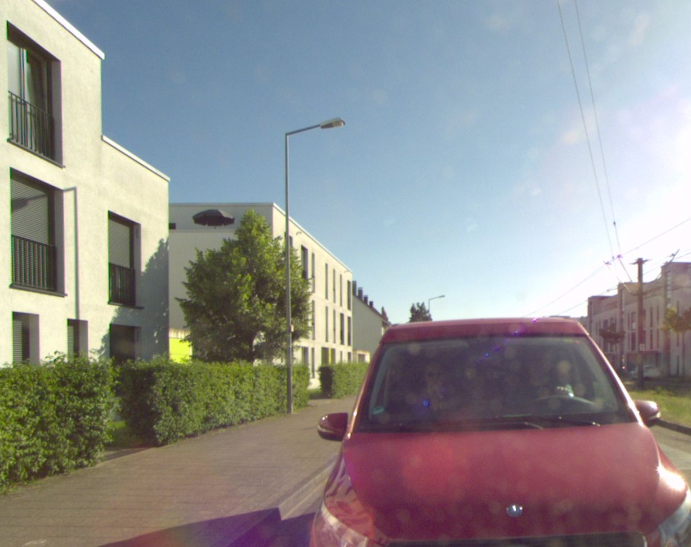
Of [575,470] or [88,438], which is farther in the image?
[88,438]

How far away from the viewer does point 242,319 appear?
20546 mm

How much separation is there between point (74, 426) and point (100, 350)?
24.3 feet

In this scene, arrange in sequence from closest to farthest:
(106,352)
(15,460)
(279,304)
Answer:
(15,460)
(106,352)
(279,304)

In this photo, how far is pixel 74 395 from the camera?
8.14 metres

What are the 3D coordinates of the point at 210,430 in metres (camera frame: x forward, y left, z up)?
(12.12, 2.70, -3.35)

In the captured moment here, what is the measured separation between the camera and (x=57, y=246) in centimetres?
1417

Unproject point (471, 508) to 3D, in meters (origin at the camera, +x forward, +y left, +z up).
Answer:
(2.15, -0.54, -0.99)

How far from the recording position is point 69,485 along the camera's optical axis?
25.7 ft

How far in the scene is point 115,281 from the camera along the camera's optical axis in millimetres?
16343

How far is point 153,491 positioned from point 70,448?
1469 mm

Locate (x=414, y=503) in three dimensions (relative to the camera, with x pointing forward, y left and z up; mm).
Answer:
(2298, -311, -1010)

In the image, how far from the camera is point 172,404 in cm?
1057

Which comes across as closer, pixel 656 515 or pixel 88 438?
pixel 656 515

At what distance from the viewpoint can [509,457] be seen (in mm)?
2578

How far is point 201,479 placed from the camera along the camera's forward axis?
7958mm

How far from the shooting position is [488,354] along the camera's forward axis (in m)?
3.49

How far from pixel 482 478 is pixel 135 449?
31.5 ft

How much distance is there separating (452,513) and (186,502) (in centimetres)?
530

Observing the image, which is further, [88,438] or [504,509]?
[88,438]

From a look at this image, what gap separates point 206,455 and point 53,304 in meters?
5.81

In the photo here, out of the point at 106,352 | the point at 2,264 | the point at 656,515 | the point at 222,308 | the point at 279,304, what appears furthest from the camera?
the point at 279,304

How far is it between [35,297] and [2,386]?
21.5 feet
